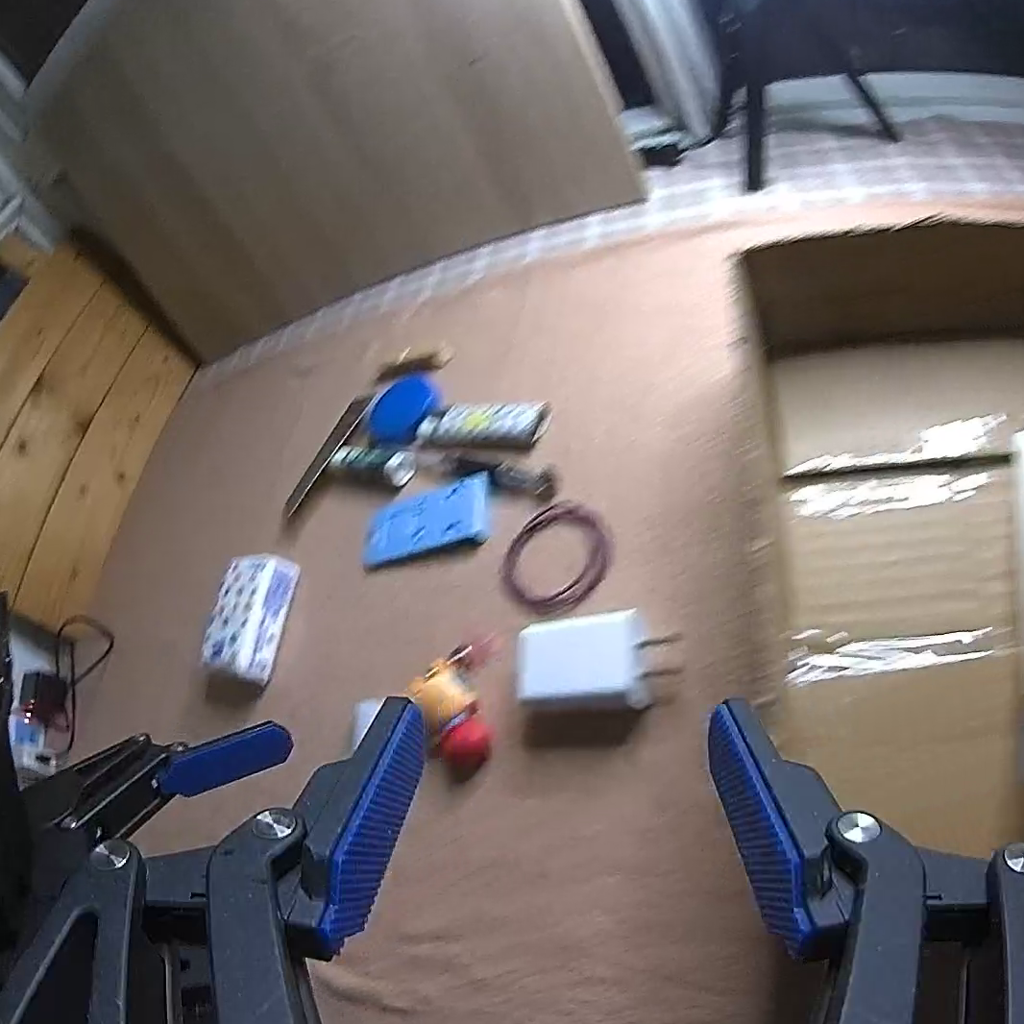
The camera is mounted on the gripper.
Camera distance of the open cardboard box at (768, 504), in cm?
Around 19.2 cm
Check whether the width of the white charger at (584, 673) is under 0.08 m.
Yes
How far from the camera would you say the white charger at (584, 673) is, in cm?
Around 22.5 cm
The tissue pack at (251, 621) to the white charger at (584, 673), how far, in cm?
Around 21.5 cm
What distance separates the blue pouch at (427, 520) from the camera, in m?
Around 0.319 m
